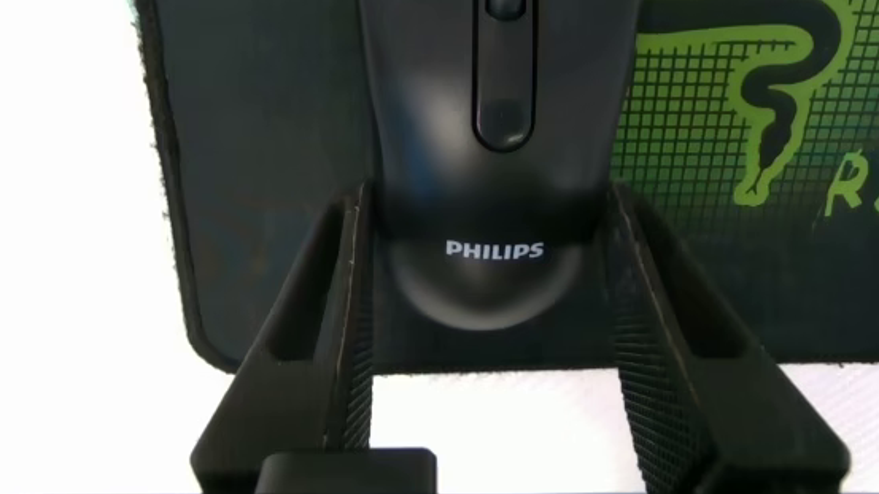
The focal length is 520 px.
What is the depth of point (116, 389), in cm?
15.6
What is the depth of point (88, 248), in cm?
14.1
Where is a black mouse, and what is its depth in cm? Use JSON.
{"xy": [501, 10], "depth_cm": 9.1}
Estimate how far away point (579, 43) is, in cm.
9.4
